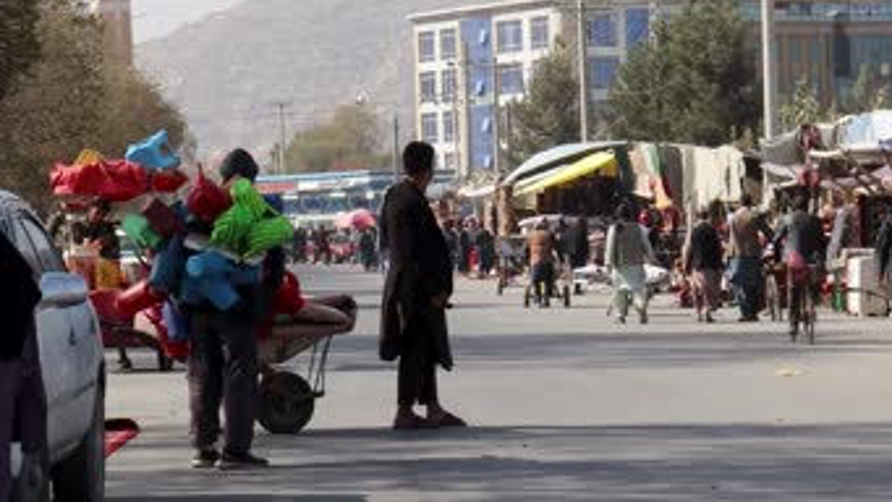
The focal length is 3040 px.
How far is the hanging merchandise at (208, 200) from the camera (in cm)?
1814.1
